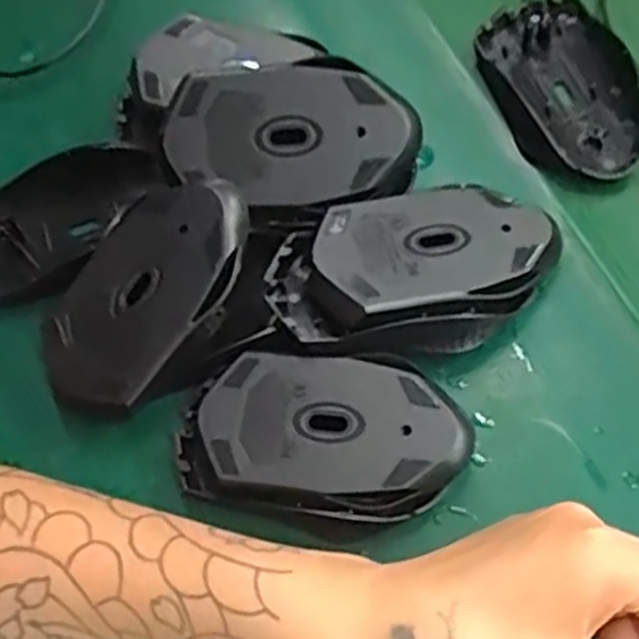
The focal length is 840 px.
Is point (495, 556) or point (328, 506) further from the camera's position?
point (328, 506)

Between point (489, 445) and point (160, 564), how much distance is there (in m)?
0.151

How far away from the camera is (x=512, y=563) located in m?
0.250

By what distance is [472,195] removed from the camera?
1.270 ft

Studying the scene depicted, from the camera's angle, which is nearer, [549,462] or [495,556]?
[495,556]

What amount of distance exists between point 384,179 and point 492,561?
0.196 metres

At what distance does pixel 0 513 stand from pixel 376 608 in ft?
0.457

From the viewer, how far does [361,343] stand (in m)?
0.353

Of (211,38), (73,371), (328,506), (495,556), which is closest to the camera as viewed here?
(495,556)

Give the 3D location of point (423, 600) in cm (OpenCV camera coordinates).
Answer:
(3.3, 8.9, 25.3)

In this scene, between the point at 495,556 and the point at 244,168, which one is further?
the point at 244,168

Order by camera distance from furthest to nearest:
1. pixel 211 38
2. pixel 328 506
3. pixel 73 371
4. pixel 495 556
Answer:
1. pixel 211 38
2. pixel 73 371
3. pixel 328 506
4. pixel 495 556

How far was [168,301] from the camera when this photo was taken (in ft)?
1.197

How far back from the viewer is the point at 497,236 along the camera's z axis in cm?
37.3

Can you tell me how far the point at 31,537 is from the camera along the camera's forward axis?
292 mm

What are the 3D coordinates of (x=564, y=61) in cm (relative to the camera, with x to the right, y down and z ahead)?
(12.9, -13.1, 45.2)

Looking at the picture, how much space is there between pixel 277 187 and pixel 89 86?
0.151 metres

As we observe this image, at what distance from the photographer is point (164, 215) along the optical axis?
378mm

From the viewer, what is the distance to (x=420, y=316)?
350 mm

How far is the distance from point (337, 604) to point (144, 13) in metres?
0.374

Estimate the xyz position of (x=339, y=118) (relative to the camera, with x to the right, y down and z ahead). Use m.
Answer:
(0.010, -0.086, 0.388)

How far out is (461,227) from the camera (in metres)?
0.374

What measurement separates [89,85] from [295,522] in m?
0.276
